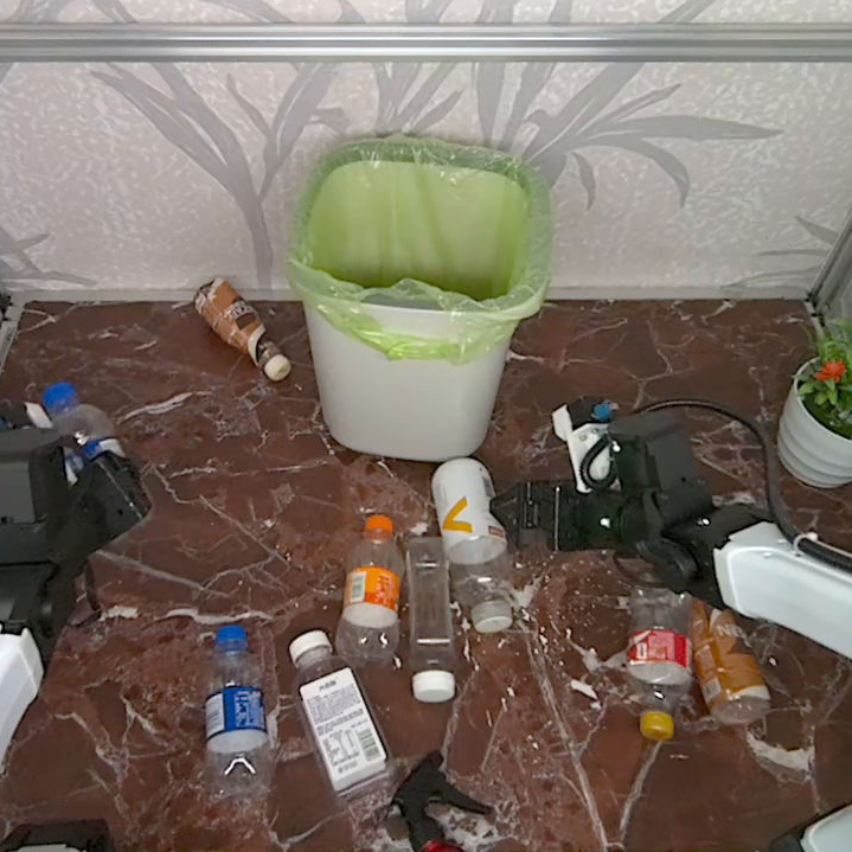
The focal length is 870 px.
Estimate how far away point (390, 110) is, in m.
1.06
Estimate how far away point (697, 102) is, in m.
1.06
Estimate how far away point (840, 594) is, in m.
0.55
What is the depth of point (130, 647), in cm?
91.7
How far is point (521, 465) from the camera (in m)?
1.06
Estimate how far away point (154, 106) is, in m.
1.05
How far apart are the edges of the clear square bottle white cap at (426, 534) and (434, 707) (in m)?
0.18
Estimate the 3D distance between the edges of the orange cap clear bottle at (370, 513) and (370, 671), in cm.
17.3
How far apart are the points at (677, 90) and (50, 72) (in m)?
0.74
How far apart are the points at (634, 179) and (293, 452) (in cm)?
57.1
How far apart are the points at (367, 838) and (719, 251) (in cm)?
89.8
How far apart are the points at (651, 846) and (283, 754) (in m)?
0.35
